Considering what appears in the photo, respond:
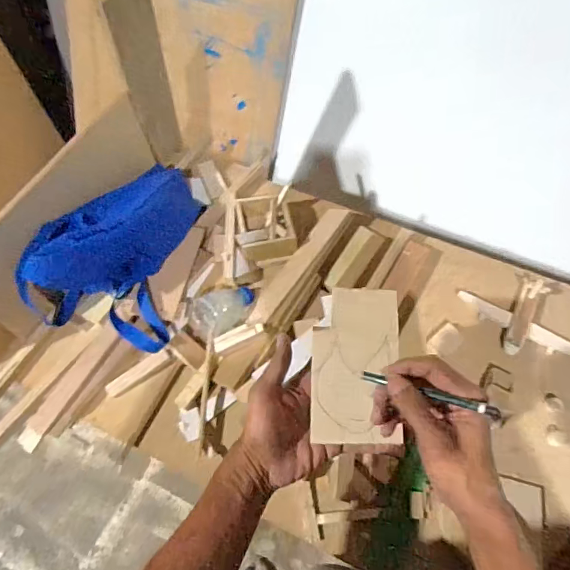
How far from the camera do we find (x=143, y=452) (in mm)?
1422

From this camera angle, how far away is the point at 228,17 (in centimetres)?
110.4

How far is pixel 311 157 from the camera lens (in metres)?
1.223

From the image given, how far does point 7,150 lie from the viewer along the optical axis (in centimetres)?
143.5

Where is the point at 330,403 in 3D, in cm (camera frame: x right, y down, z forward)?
(4.6, 12.0, 45.1)

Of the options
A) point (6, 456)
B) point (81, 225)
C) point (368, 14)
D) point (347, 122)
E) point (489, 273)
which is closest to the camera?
point (81, 225)

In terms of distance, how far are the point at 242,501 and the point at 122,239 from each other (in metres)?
0.460

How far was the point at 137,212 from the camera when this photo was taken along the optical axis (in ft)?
2.375

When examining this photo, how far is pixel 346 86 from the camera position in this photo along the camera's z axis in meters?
1.107

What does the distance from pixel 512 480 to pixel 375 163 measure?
84.8cm

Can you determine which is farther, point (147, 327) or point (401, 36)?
point (401, 36)

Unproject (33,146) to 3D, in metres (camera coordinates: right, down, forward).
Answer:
(-0.859, -0.476, 1.502)

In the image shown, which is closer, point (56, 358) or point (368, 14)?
point (56, 358)

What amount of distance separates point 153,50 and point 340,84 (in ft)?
1.774

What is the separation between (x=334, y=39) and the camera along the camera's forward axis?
3.485 feet

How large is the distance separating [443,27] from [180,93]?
718 millimetres

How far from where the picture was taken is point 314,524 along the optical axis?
1.917 feet

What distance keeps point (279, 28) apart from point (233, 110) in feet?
0.791

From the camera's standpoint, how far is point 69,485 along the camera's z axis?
1.384 meters

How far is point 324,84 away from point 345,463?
0.921 m

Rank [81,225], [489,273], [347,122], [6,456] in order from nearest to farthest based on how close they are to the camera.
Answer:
[81,225]
[489,273]
[347,122]
[6,456]

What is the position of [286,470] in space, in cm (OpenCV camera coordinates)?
(0.1, 18.0, 43.6)
